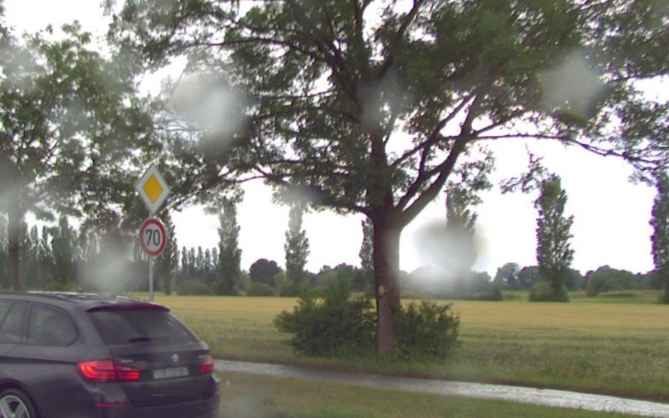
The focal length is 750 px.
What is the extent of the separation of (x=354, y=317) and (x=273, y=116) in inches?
201

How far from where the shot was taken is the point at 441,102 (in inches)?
576

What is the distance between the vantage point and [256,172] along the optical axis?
19.3 metres

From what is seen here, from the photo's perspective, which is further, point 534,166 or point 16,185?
point 16,185

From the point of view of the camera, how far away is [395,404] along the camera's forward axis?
10.8 metres

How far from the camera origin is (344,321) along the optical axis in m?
17.9

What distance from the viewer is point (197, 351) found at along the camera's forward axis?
5.10 m

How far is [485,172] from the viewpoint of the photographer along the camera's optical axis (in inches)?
915

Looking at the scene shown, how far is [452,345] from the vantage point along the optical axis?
55.6 feet

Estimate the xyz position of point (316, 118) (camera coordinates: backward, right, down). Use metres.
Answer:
(-16.81, -0.45, -1.91)

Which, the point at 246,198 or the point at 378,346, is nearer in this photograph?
the point at 378,346

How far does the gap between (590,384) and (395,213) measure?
535cm

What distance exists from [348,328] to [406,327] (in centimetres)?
141

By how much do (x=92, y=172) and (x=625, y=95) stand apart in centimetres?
1990

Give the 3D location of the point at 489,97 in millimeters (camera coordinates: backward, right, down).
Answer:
(-16194, 2966, -2119)

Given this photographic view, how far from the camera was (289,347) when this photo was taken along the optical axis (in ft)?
18.5

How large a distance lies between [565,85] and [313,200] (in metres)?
6.36

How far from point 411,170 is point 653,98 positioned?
5.21m

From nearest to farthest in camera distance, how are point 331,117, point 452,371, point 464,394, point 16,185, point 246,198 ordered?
point 464,394 < point 452,371 < point 331,117 < point 246,198 < point 16,185

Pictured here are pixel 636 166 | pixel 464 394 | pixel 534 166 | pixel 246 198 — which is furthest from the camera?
pixel 246 198

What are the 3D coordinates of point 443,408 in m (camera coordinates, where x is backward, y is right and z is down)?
(-10.38, 1.41, 2.59)

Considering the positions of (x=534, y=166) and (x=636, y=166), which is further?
(x=534, y=166)

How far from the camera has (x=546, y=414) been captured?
10.1 metres
